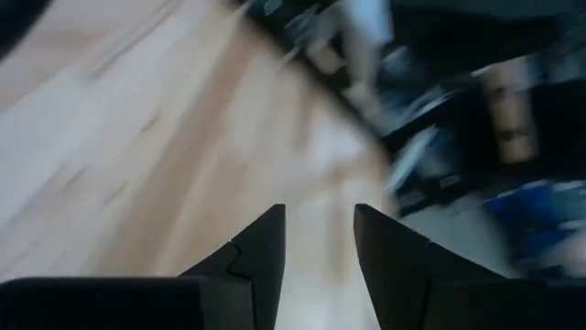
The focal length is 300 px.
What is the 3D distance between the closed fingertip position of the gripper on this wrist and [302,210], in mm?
251

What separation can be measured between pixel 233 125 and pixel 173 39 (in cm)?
11.6

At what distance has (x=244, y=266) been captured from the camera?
0.062m

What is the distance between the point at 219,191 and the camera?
280 mm

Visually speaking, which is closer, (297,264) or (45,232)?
(45,232)

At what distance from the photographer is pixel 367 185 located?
524mm

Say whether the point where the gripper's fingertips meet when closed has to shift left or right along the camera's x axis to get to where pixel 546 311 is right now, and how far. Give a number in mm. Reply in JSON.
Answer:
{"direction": "right", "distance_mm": 21}

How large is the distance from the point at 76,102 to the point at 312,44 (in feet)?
1.358

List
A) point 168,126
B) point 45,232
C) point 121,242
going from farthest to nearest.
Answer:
point 168,126, point 121,242, point 45,232

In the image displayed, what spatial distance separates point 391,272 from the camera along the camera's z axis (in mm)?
76

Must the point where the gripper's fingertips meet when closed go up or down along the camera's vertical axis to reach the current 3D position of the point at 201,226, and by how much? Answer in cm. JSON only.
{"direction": "down", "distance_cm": 3.0}

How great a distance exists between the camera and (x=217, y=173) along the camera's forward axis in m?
0.288

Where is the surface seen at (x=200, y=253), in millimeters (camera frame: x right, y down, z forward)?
(-76, 68, 237)

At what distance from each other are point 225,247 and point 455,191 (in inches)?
31.92

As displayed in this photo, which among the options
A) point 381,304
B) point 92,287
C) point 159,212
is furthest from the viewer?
point 159,212

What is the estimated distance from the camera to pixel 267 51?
484 millimetres

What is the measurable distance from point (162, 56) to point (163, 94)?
5.3 cm

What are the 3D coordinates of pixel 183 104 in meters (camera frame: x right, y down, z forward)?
(-0.112, -0.063, 0.298)

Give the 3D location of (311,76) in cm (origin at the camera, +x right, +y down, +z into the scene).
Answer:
(3.2, -17.4, 56.5)

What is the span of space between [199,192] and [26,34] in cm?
17.1

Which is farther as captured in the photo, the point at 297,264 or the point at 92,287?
the point at 297,264

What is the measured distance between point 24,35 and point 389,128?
0.607 m

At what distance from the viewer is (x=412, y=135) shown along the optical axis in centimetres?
64.0

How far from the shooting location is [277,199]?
1.096 feet

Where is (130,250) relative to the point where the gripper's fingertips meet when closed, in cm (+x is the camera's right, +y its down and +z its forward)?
(-12.2, 3.7, 9.1)

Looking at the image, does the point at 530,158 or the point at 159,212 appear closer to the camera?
the point at 530,158

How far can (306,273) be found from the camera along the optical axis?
1.024 feet
